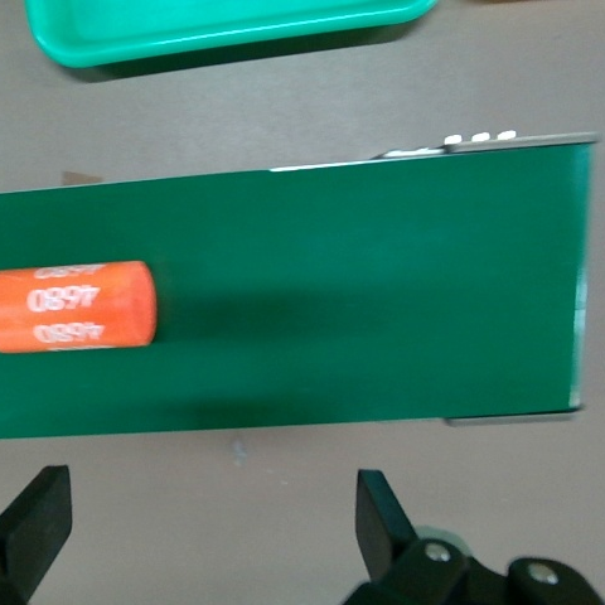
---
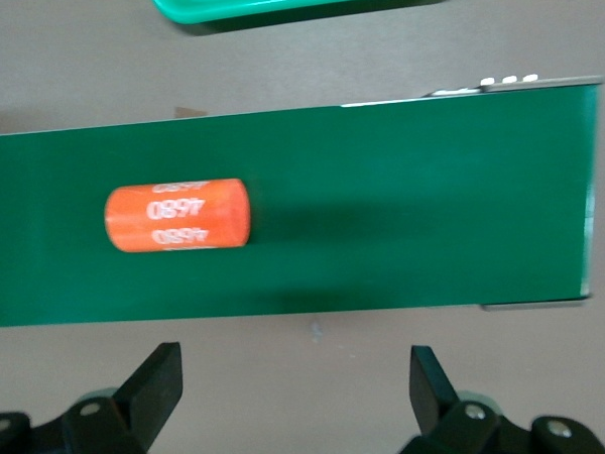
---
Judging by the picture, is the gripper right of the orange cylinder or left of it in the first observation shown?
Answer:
right
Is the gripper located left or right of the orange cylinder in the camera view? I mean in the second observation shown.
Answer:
right
